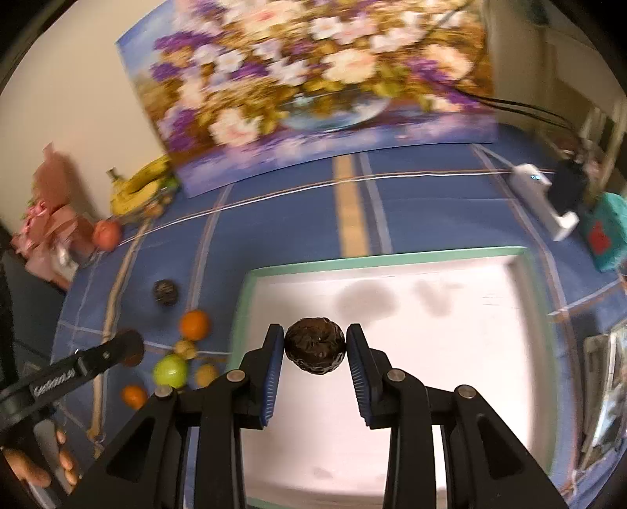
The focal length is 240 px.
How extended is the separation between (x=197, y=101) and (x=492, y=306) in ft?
1.569

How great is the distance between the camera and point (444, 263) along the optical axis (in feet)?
0.672

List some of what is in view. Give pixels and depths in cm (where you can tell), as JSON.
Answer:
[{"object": "pink bouquet", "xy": [51, 231]}, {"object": "white tray", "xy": [430, 352], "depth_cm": 18.1}]

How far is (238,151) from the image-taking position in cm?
35.2

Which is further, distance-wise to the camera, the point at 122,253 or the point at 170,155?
the point at 122,253

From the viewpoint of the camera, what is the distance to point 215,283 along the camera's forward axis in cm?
28.4

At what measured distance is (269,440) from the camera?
17.6cm

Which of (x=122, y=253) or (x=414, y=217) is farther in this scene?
(x=122, y=253)

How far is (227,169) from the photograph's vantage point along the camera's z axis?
0.377m

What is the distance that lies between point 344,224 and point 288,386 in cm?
18.2

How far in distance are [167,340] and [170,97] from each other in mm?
380

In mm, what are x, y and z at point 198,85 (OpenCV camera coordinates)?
(-177, -286, 260)

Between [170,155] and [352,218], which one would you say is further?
[170,155]

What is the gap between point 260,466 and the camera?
0.534 feet

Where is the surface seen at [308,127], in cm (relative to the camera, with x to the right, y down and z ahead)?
(-0.5, -21.5, 32.0)

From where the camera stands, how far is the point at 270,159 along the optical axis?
36.3 cm

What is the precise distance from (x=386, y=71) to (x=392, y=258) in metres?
0.273

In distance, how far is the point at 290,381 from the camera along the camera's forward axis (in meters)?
0.202
